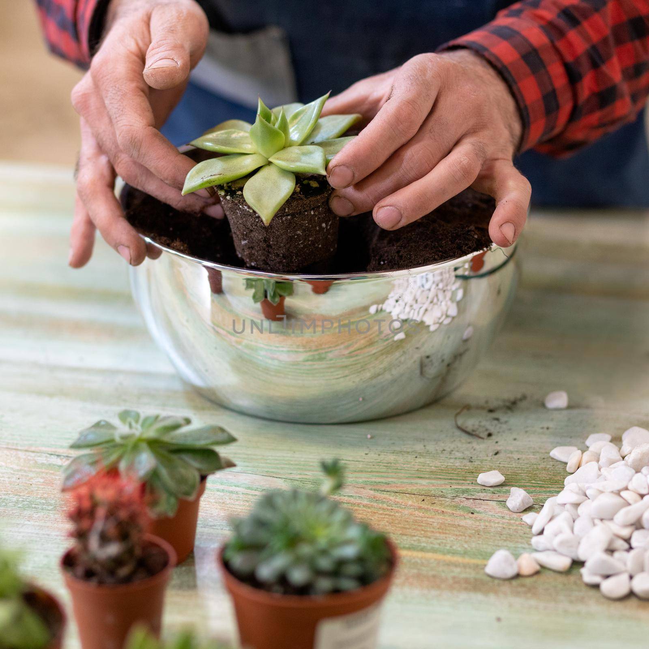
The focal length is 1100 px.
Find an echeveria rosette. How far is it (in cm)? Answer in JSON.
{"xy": [271, 152], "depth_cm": 64.9}
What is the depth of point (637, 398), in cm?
76.4
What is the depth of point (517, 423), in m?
0.735
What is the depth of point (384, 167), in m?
0.665
